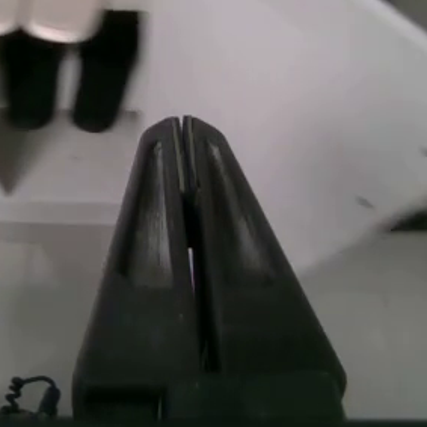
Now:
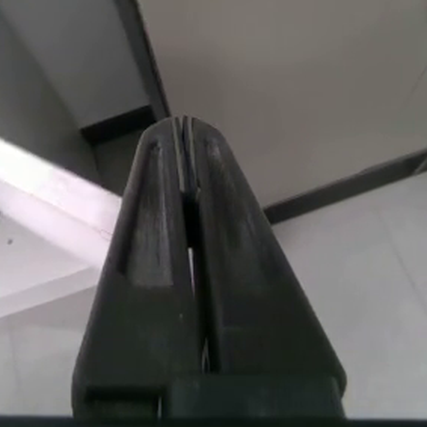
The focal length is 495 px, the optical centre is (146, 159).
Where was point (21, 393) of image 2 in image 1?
[34, 289]
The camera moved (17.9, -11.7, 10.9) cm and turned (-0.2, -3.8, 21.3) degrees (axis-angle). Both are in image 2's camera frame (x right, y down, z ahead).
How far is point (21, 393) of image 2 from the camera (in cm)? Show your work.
Match in image 1: (34, 289)
Lens distortion: small
With the camera's turn undone = (34, 289) rotated by (0.2, 3.8, -21.3) degrees = (121, 311)
Disparity in x = 121 − 21 = 100 px
Pixels from centre = 121 − 146 = -25 px
Depth = (focal length × move right − pixels from centre × move ahead) ÷ disparity = (495 × 17.9 − (-25) × 10.9) ÷ 100 = (8860.5 − (-272.5)) ÷ 100 = 9133 ÷ 100 = 91.3 cm
